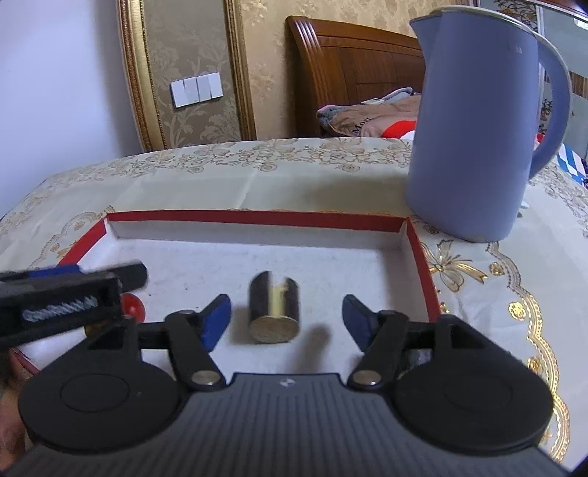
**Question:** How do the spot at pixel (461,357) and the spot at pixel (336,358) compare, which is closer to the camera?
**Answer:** the spot at pixel (461,357)

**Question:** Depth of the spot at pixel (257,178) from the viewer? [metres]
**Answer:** 0.381 metres

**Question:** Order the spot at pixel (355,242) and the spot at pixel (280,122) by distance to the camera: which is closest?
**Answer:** the spot at pixel (355,242)

